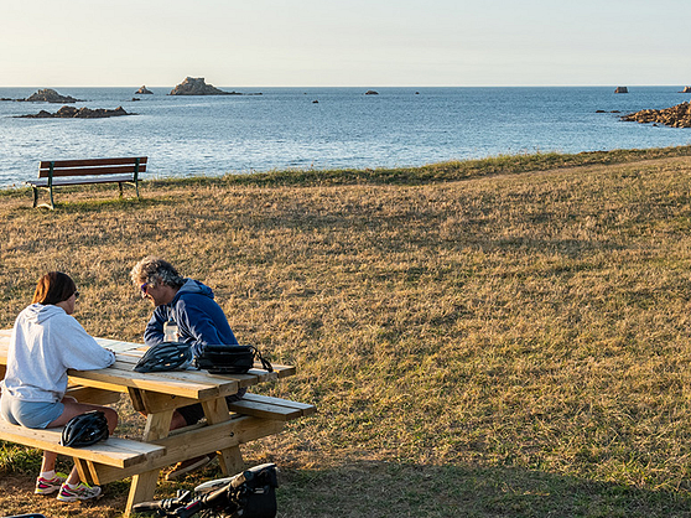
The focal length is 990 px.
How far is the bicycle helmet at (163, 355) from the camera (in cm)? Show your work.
Opposite edges: (138, 361), (191, 357)
Real size ≈ 32.6 cm
Apparent size = √((191 - 138)² + (361 - 357)²) = 53 px
Distance from the camera = focal length · real size / apparent size = 990 · 32.6 / 53 = 608.9 cm
